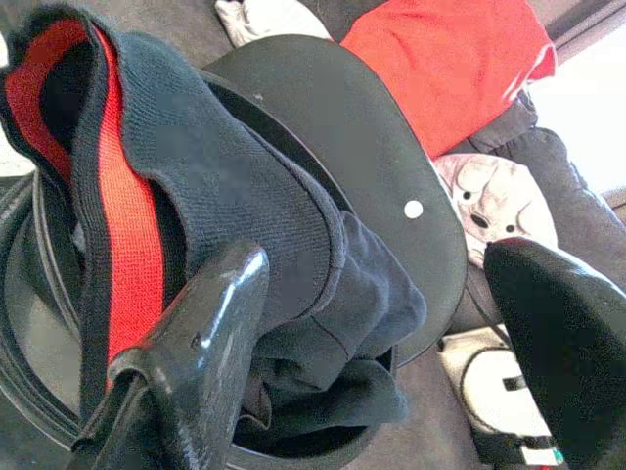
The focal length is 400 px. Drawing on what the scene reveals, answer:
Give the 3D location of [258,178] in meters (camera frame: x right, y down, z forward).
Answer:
(-0.023, -0.021, 0.160)

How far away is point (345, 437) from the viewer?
28.0cm

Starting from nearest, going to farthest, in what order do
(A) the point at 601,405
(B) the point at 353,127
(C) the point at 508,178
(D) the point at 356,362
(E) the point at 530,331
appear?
(A) the point at 601,405 < (E) the point at 530,331 < (D) the point at 356,362 < (B) the point at 353,127 < (C) the point at 508,178

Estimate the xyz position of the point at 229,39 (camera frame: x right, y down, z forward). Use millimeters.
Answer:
(-181, -403, 835)

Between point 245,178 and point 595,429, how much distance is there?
12.8cm

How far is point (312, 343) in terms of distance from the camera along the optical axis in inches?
9.86

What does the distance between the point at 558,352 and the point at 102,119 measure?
0.132 meters

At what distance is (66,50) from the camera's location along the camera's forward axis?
138mm

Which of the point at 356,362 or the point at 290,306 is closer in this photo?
the point at 290,306

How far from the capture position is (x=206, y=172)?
0.446 ft

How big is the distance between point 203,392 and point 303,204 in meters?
0.113

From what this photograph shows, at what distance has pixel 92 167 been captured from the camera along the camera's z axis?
11.4cm

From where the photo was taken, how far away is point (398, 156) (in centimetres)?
48.7

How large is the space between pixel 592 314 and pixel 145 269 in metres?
0.096

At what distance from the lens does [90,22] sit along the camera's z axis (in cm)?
11.9

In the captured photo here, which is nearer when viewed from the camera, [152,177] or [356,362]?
[152,177]

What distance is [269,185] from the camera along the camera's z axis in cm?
16.1

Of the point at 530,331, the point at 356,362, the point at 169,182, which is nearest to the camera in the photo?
the point at 530,331

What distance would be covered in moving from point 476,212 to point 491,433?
0.495m

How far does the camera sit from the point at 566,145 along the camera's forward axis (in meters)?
1.084

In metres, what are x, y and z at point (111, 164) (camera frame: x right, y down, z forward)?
(-0.060, -0.020, 0.117)

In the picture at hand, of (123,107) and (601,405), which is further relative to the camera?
(123,107)

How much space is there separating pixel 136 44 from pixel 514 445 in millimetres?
1027
